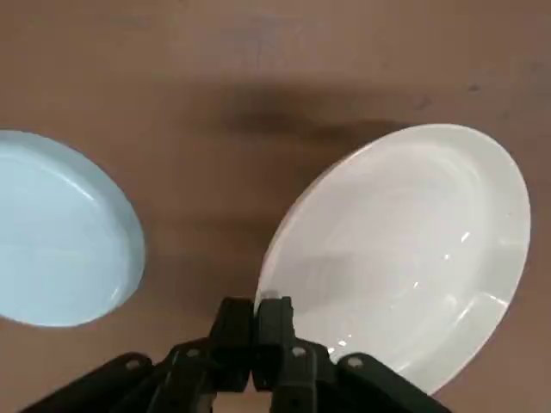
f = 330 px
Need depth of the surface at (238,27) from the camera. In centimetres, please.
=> approximately 21.7 centimetres
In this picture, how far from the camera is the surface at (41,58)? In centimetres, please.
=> approximately 22.8 centimetres
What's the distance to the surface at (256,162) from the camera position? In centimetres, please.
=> approximately 25.3 centimetres
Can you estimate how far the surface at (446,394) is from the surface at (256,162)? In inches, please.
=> approximately 12.6 inches
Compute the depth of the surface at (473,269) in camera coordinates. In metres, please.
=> approximately 0.195 metres
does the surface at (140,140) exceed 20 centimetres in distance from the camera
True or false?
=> true
